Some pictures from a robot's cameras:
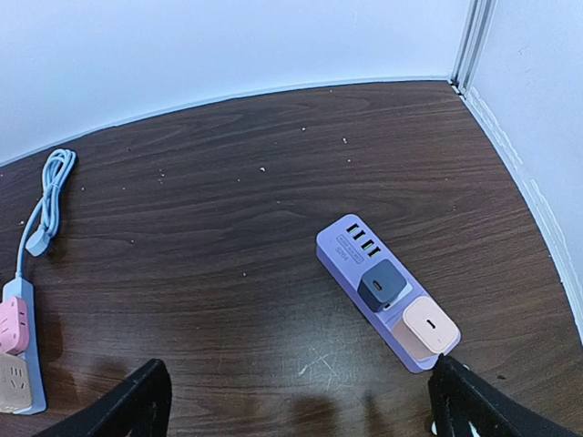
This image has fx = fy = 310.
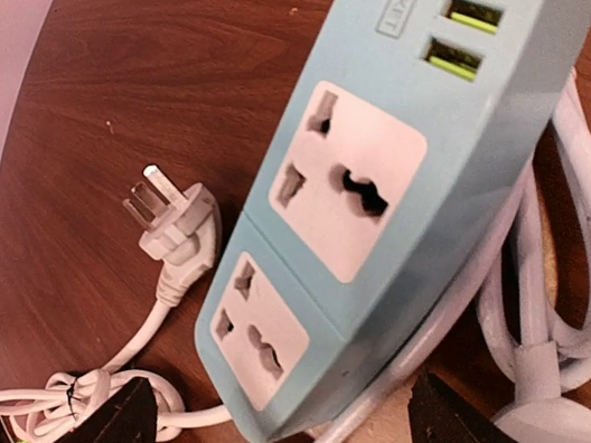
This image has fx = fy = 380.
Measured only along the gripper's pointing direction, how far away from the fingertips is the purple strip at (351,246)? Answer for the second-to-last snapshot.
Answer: 18.1 centimetres
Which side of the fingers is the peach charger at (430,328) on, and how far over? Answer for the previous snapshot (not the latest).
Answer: 9.1 centimetres right
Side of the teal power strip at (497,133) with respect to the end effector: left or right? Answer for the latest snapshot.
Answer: right
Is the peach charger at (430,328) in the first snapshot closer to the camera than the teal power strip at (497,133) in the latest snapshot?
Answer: no
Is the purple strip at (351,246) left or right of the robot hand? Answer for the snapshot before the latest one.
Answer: right
